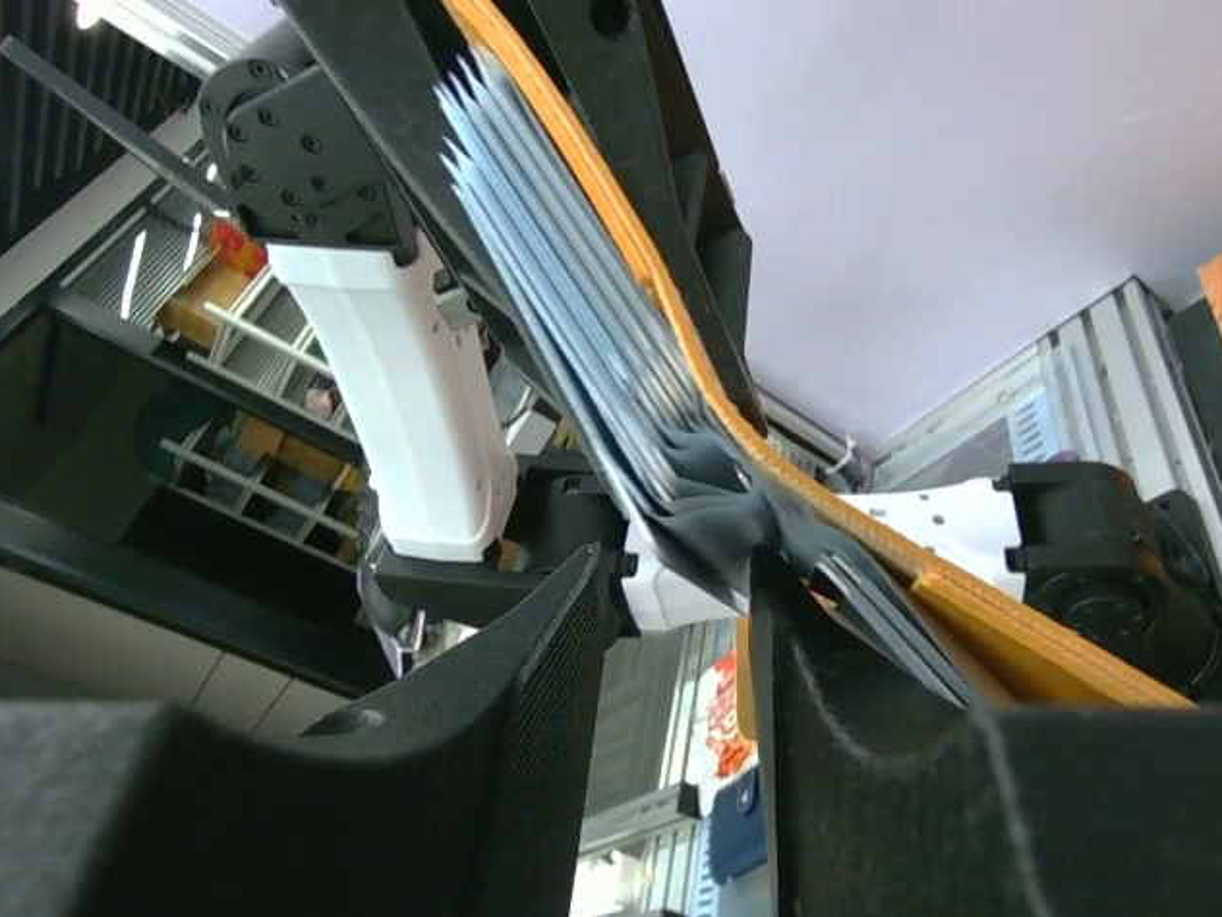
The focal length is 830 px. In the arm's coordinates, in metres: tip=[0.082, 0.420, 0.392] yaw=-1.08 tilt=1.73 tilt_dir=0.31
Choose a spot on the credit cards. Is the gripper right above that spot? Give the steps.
Credit cards: pixel (550, 252)
Going straight down, the gripper lands: below the image
Offset right in the image ≈ 0.028 m
Offset up in the image ≈ 0.016 m
Image right, in the arm's axes = (cos(yaw), sin(yaw)) = (cos(-1.08), sin(-1.08)) = (0.471, -0.882)
Image up, in the arm's axes = (-sin(yaw), cos(yaw)) = (0.882, 0.471)
Move = offset right · image right + offset up · image up = 0.028 · (0.471, -0.882) + 0.016 · (0.882, 0.471) = (0.027, -0.017) m
New position = tip + move = (0.082, 0.420) + (0.027, -0.017) = (0.109, 0.403) m
Length of the move = √(0.027² + (-0.017)²) = 0.032 m
Lined up (within 0.02 m)? 0.032 ≥ 0.02, so no
